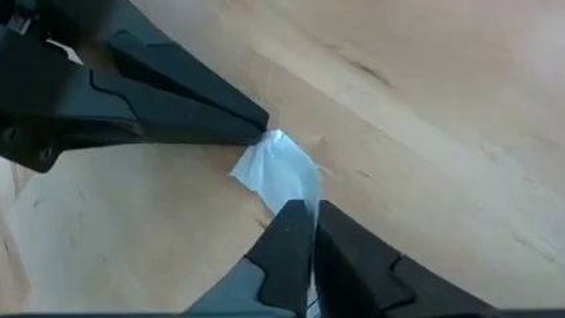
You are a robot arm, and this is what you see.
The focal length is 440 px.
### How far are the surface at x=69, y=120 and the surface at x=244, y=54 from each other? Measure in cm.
6.5 centimetres.

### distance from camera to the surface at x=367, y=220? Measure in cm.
11.6 centimetres.

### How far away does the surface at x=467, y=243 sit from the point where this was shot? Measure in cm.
10.2 centimetres.

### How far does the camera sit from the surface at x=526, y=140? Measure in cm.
10.2 centimetres.

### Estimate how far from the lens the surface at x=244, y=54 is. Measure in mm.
158 millimetres.

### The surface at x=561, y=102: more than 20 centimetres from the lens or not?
Nope.

